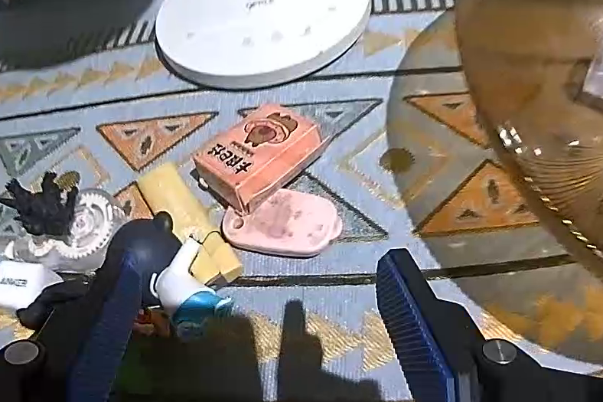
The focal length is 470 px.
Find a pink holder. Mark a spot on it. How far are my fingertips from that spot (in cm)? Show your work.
Where the fingertips would meet: pixel (258, 267), depth ≈ 12.9 cm
Pink holder: pixel (283, 221), depth ≈ 22.1 cm
Forward = object depth - fingertip depth = 22.1 - 12.9 = 9.2 cm
Right of the fingertips ≈ 1.3 cm
Down from the fingertips ≈ 0.3 cm
Straight-line distance = sqrt(forward^2 + right^2 + down^2) = sqrt(9.2^2 + 1.3^2 + 0.3^2) = 9.3 cm
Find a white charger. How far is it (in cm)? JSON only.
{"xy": [17, 280], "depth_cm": 21.3}
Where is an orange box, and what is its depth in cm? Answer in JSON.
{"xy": [255, 155], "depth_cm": 23.0}
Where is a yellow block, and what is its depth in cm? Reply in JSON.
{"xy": [185, 207], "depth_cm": 23.7}
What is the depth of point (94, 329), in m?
0.080
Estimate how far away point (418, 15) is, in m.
0.304
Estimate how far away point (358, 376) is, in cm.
17.9
